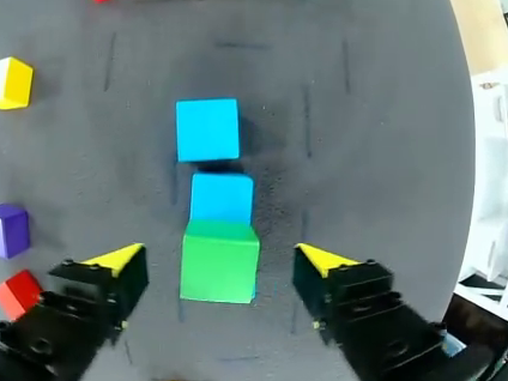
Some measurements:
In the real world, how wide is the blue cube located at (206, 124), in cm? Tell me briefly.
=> About 2.9 centimetres, judging by the image.
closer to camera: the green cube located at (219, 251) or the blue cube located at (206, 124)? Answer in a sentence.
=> Pretty sure it's the green cube.
